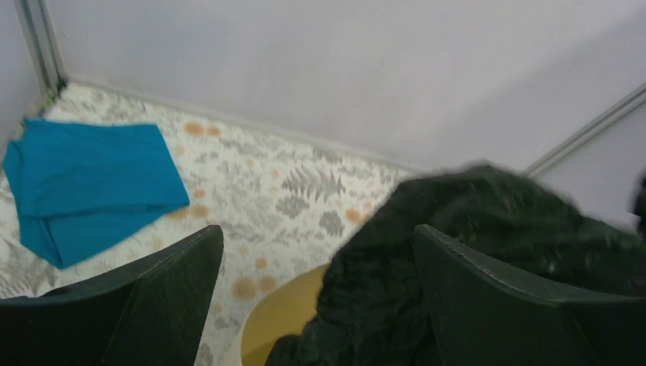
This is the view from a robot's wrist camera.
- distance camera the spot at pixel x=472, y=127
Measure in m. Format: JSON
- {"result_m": 0.817}
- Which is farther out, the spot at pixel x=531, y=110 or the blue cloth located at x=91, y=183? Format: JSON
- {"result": "spot at pixel x=531, y=110"}
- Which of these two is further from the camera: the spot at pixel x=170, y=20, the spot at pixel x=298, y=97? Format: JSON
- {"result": "spot at pixel x=298, y=97"}
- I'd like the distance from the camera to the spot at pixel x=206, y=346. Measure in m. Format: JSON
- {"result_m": 0.469}
